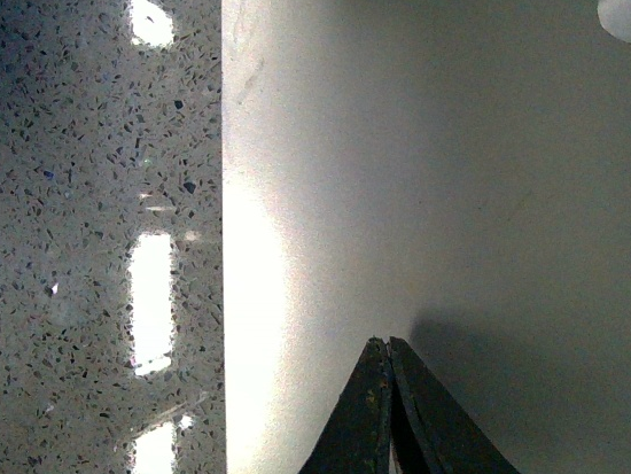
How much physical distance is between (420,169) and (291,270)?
0.044 m

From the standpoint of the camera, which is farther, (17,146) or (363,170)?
(17,146)

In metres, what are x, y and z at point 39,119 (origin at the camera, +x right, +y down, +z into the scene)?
(-0.089, -0.038, 0.152)

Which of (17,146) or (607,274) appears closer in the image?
(607,274)

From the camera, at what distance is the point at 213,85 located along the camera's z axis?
0.141 meters

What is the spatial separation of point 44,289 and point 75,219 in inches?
0.99

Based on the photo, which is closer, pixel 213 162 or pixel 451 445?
pixel 451 445

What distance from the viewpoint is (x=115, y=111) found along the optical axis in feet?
0.486

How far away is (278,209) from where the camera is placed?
0.426 feet

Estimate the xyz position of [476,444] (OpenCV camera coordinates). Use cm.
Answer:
(2.4, 3.1, 6.6)

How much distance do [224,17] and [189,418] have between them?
0.123 metres

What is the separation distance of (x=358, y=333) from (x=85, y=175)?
0.101 meters

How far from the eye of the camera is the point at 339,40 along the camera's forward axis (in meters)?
0.127

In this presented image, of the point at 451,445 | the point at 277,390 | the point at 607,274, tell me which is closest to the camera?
the point at 451,445

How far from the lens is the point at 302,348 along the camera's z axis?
0.125 m

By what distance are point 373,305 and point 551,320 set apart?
44 mm

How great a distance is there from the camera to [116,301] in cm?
14.6

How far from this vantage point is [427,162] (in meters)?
0.117

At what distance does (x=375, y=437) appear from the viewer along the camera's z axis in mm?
67

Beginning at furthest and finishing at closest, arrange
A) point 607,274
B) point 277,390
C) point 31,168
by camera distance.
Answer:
point 31,168 > point 277,390 > point 607,274

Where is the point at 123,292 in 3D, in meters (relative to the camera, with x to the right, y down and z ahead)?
(-0.060, 0.017, 0.146)

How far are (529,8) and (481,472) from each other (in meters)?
0.110

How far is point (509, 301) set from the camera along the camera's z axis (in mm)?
110
